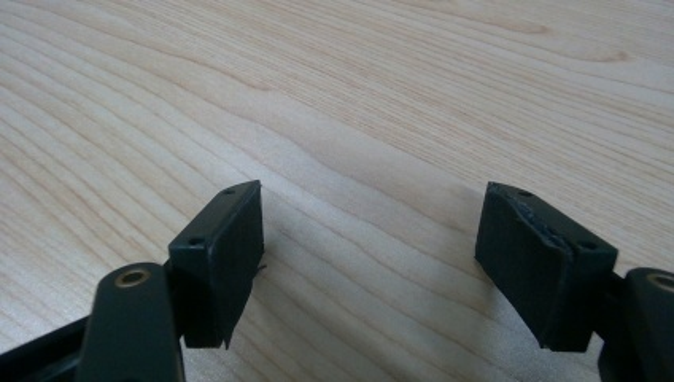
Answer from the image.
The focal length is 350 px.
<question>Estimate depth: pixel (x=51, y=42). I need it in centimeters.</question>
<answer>Roughly 15.5 centimeters.</answer>
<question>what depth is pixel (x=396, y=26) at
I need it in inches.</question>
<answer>Roughly 6.2 inches.</answer>
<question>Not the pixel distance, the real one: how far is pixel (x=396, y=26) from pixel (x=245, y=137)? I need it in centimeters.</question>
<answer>Roughly 8.9 centimeters.</answer>
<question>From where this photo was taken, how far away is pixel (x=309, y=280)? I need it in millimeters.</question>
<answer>Roughly 102 millimeters.</answer>
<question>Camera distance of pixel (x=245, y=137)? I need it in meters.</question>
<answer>Roughly 0.128 meters.</answer>
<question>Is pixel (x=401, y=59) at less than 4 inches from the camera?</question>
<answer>No.</answer>
